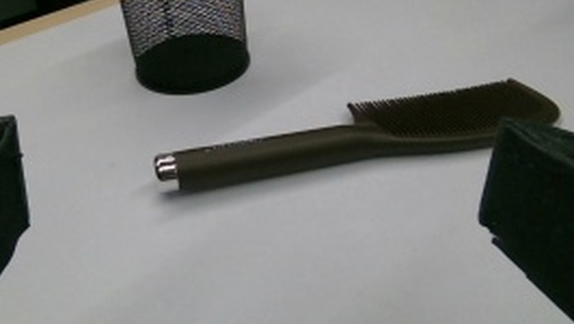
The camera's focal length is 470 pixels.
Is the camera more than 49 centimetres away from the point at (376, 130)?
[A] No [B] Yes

A

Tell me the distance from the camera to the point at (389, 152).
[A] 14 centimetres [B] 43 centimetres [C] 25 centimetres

C

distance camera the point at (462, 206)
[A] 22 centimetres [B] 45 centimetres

A

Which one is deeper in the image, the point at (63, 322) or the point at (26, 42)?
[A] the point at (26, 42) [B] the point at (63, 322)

A

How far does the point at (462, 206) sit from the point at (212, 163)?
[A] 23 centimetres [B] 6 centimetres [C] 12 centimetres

C

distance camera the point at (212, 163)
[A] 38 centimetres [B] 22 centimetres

B

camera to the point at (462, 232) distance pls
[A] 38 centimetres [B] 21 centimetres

B

